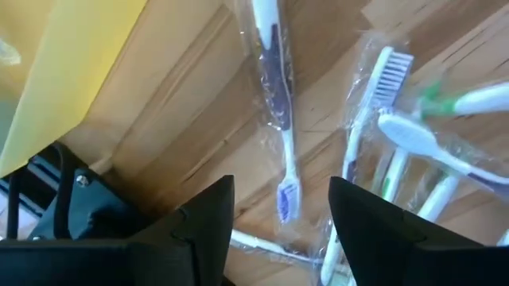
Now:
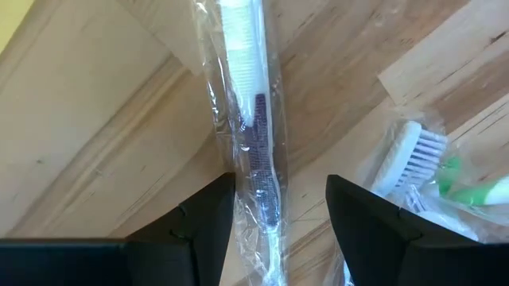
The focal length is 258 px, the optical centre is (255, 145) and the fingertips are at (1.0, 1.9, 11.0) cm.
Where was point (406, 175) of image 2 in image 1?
[380, 88]
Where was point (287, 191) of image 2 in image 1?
[300, 105]
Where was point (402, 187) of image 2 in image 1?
[378, 100]
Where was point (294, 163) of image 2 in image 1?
[302, 83]
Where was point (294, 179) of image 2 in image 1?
[303, 96]
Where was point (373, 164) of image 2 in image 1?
[357, 81]
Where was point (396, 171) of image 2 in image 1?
[372, 85]
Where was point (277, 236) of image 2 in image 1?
[289, 137]
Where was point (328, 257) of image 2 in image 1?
[334, 170]
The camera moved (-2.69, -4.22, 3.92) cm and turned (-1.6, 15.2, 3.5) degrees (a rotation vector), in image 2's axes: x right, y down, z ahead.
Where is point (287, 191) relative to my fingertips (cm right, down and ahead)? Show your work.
Same point in image 1: (300, 105)
Lens distortion: small
Without the rotation = (300, 105) rotated by (1.6, -15.2, -3.5) degrees = (228, 97)
Parallax in y = 97 - 191 = -94 px
Pixels from centre = 97 - 145 = -48 px
Depth = (focal length * move down - pixels from centre * move ahead) / parallax = (258 * (-4.22) - (-48) * 3.92) / (-94) = (-1088.76 - (-188.16)) / (-94) = -900.6 / (-94) = 9.6 cm
Right of the camera = (x - centre x) * depth / focal length = (287 - 255) * 9.6 / 258 = 1.2 cm
Down from the camera = (y - centre y) * depth / focal length = (191 - 145) * 9.6 / 258 = 1.7 cm
From the fingertips = (right, down, depth) - fingertips = (1.2, 1.7, 9.6) - (1.0, 1.9, 11.0) = (0.2, -0.2, -1.4) cm
Would closing now pinch that exact spot? yes
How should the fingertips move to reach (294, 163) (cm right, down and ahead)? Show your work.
Same point in image 1: (302, 83)
Lens distortion: small
Without the rotation = (302, 83) rotated by (1.6, -15.2, -3.5) degrees = (229, 75)
Parallax in y = 75 - 163 = -88 px
Pixels from centre = 75 - 145 = -70 px
Depth = (focal length * move down - pixels from centre * move ahead) / parallax = (258 * (-4.22) - (-70) * 3.92) / (-88) = (-1088.76 - (-274.4)) / (-88) = -814.36 / (-88) = 9.3 cm
Right of the camera = (x - centre x) * depth / focal length = (294 - 255) * 9.3 / 258 = 1.4 cm
Down from the camera = (y - centre y) * depth / focal length = (163 - 145) * 9.3 / 258 = 0.6 cm
From the fingertips = (right, down, depth) - fingertips = (1.4, 0.6, 9.3) - (1.0, 1.9, 11.0) = (0.4, -1.3, -1.7) cm
Would closing now pinch that exact spot? maybe
